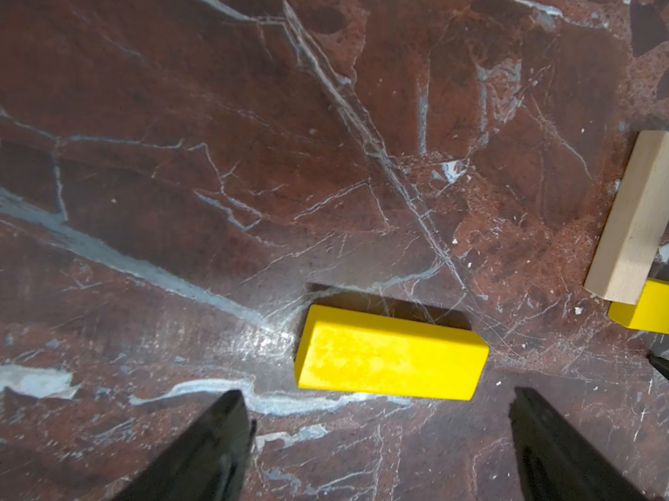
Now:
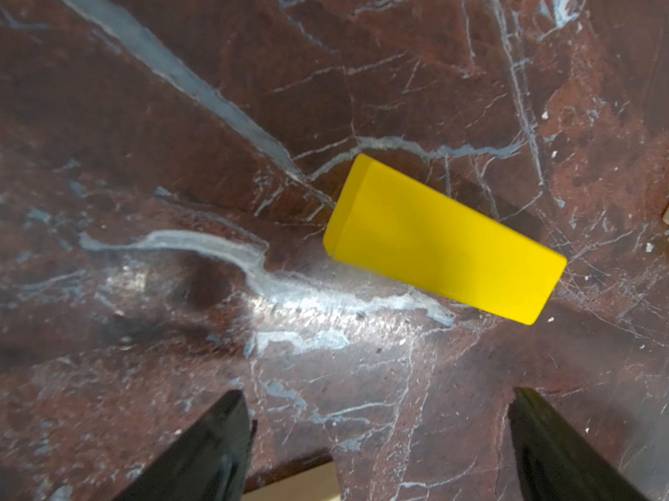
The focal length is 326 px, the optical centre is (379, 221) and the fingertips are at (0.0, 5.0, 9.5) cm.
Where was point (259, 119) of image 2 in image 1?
[238, 299]
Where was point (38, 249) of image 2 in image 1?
[104, 411]
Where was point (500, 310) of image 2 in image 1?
[442, 394]
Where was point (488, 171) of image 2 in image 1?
[416, 290]
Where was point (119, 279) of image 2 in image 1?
[156, 419]
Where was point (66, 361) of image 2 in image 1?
[126, 478]
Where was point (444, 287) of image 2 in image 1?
[392, 387]
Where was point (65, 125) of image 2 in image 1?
[115, 334]
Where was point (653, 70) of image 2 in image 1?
[542, 186]
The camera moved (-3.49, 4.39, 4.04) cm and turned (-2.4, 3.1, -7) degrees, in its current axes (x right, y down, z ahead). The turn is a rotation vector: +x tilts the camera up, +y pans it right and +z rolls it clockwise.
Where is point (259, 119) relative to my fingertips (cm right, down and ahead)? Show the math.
Match in image 1: (238, 299)
Lens distortion: small, but non-square pixels can throw off triangulation
Depth ≈ 9.2 cm
Right of the camera ≈ -3.4 cm
Down from the camera ≈ -2.7 cm
Offset = (right, down, depth) - fingertips = (-3.4, -2.7, 9.2) - (0.0, 5.0, 9.5) = (-3.4, -7.7, -0.3) cm
Would the fingertips close on that exact spot? no
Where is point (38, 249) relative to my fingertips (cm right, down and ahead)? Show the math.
Match in image 1: (104, 411)
Lens distortion: small, but non-square pixels can throw off triangulation
Depth ≈ 8.4 cm
Right of the camera = (x - centre x) * depth / focal length = (38 - 379) * 8.4 / 326 = -8.8 cm
Down from the camera = (y - centre y) * depth / focal length = (249 - 221) * 8.4 / 326 = 0.7 cm
Offset = (right, down, depth) - fingertips = (-8.8, 0.7, 8.4) - (0.0, 5.0, 9.5) = (-8.8, -4.3, -1.1) cm
Would the fingertips close on that exact spot? no
